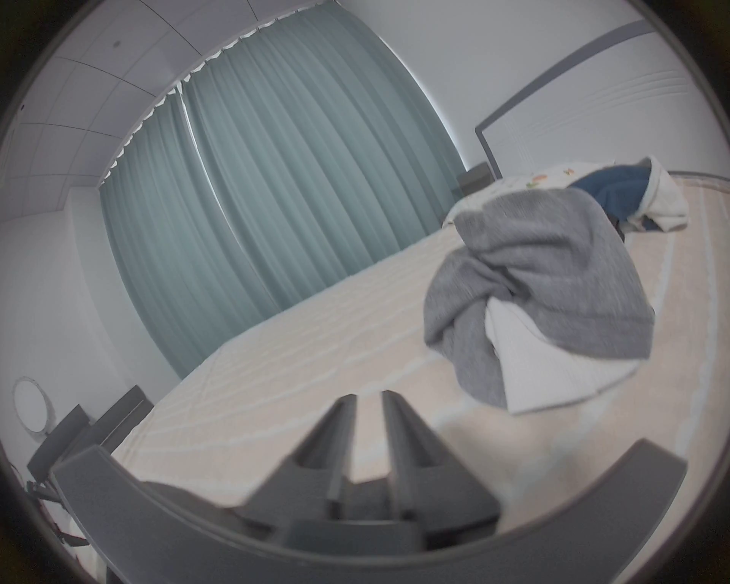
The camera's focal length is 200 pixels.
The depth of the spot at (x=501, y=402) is 108 millimeters.
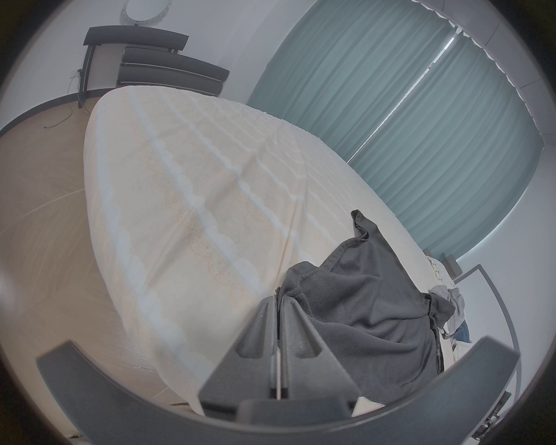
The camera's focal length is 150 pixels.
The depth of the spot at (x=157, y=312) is 72 millimeters.
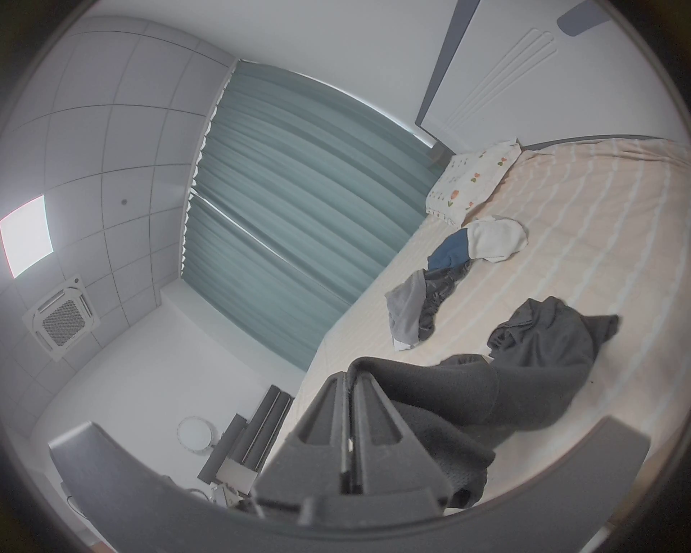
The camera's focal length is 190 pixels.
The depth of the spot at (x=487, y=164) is 545 millimeters.
